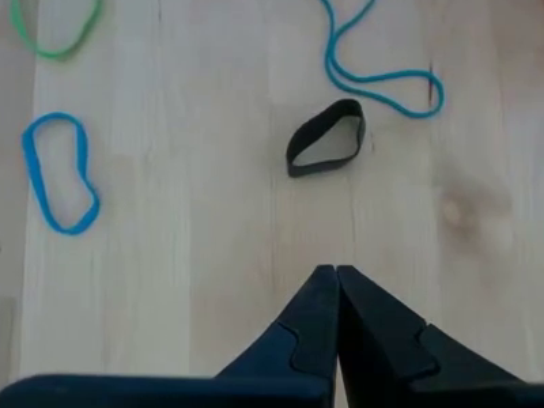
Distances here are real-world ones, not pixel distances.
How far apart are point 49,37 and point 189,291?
176 millimetres

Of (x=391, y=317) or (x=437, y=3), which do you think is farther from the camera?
(x=437, y=3)

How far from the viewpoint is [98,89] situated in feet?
0.864

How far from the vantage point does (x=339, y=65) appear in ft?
0.866

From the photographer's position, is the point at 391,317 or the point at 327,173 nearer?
the point at 391,317

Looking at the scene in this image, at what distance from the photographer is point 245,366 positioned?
0.060m

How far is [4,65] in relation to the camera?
26.6 centimetres

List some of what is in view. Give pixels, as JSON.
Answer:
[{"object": "black band", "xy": [325, 139]}]

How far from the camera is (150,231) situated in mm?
250

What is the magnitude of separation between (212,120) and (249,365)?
21.5 centimetres

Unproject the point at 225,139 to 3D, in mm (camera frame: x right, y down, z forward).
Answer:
(-27, -38, 258)

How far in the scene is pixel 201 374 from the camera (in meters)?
0.238

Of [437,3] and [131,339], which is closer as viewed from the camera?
[131,339]

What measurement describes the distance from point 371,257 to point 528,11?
7.25 inches

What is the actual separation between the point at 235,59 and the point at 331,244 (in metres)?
0.124

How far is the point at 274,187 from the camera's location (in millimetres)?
254

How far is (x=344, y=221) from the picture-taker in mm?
251

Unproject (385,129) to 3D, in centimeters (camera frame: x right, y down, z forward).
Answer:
(6.7, -4.4, 25.9)
